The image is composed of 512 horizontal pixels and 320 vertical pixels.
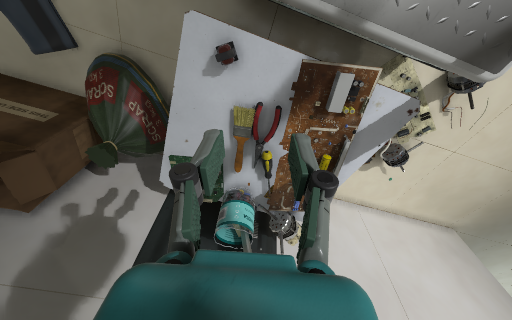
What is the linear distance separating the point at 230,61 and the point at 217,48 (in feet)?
0.109

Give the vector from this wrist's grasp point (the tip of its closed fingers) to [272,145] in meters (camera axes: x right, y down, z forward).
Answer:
(0.037, -0.029, 0.290)

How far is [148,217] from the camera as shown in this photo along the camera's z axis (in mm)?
576

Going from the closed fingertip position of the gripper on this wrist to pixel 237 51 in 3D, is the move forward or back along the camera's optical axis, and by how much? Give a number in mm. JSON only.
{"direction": "forward", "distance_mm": 178}

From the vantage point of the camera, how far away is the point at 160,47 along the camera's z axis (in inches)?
21.53

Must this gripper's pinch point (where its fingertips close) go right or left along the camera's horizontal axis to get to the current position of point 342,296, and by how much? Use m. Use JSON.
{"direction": "right", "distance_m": 0.022}

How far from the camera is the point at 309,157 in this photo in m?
0.115

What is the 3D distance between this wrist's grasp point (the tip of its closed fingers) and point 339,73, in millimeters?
264

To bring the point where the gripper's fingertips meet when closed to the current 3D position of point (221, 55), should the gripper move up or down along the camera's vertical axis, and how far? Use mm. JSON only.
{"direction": "up", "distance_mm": 160}

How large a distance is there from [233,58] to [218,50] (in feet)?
0.085

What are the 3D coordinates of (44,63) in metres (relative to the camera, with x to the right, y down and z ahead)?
(-0.657, -0.300, 0.587)

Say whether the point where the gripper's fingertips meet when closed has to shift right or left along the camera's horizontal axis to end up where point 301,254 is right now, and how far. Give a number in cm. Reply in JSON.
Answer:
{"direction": "right", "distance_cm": 1.9}

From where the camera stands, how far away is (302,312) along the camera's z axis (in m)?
0.045

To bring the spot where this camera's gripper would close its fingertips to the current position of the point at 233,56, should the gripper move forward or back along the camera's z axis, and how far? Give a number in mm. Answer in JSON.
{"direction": "forward", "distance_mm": 160}

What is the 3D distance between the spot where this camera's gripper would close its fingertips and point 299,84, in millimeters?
253

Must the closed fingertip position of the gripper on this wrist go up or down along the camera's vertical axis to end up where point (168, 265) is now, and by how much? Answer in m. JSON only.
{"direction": "down", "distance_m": 0.034}

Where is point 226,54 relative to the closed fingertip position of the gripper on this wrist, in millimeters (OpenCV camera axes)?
(-46, -161, 159)

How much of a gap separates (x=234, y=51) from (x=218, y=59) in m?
0.029

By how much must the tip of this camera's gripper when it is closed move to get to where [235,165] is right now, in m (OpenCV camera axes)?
(-0.049, 0.017, 0.321)

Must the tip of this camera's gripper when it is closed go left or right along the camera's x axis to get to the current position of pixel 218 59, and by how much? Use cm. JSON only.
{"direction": "left", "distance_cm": 5.9}
